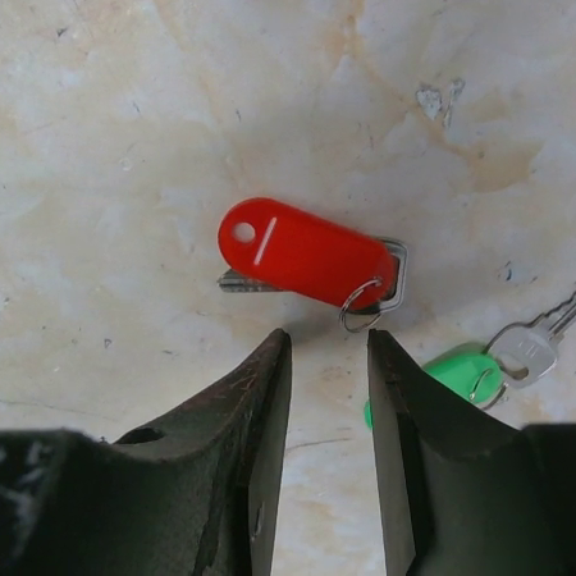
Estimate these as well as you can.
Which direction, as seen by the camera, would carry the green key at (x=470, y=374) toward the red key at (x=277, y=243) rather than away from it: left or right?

left

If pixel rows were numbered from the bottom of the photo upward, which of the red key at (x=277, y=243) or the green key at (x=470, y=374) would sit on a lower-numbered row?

the green key

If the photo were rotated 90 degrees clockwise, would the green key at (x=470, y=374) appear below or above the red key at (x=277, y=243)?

below

